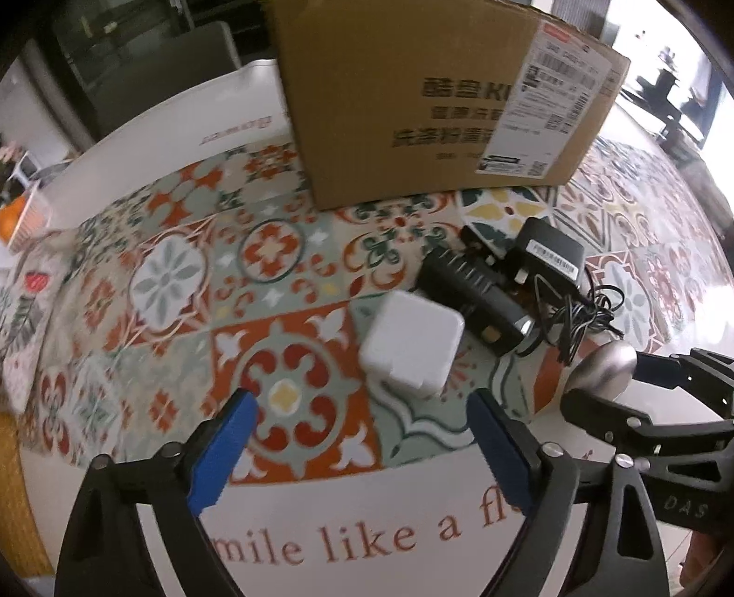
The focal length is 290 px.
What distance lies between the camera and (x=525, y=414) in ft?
0.47

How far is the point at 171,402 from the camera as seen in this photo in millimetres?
149

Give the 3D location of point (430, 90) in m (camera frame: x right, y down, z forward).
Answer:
(0.033, -0.109, 0.119)

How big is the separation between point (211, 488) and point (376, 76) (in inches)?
6.94

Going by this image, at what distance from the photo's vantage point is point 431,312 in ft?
0.46

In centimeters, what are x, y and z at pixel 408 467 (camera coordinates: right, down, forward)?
(2.3, 9.1, 13.5)

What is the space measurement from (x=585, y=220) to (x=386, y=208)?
0.618ft

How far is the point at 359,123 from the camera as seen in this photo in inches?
5.29

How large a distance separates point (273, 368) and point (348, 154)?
13.3 cm

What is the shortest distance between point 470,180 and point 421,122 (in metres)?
0.07

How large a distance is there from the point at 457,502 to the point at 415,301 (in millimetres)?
117

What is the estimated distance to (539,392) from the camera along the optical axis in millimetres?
148

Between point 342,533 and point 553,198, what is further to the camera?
point 553,198

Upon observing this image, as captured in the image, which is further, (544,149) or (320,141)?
(544,149)

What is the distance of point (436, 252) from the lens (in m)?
0.16

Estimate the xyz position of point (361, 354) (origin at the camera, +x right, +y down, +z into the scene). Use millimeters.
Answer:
(-3, 27, 136)

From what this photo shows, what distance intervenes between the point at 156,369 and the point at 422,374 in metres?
0.18

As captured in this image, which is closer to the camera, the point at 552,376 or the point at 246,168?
the point at 552,376

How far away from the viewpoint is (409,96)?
122mm

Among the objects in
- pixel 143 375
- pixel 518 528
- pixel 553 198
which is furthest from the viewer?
pixel 553 198

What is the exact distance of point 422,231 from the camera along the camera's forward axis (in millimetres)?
194

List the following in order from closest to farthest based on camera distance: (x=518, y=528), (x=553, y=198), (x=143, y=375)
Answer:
(x=518, y=528) < (x=143, y=375) < (x=553, y=198)

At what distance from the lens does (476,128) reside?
0.478 feet
